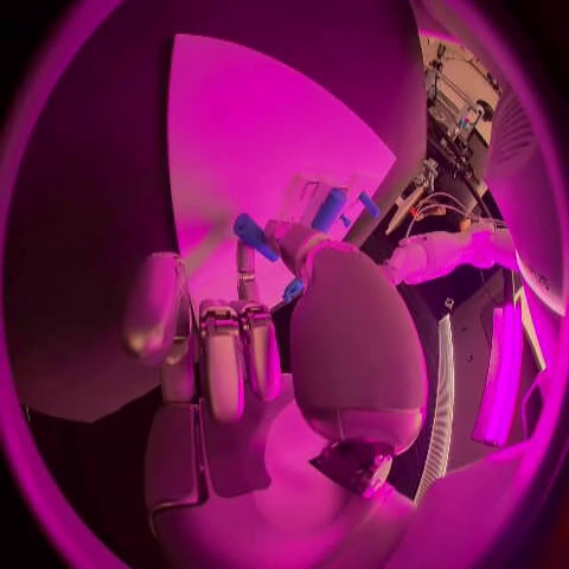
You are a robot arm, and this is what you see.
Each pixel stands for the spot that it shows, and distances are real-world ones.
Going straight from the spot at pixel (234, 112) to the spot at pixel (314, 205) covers 12.0 cm.
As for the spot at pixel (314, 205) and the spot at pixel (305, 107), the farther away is the spot at pixel (314, 205).
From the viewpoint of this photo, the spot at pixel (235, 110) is 7.2 cm away.
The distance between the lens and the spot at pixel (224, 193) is 11.0 cm.
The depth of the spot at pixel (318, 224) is 18.7 cm.
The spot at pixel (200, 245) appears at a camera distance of 12.9 cm.
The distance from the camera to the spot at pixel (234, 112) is 7.2 cm.
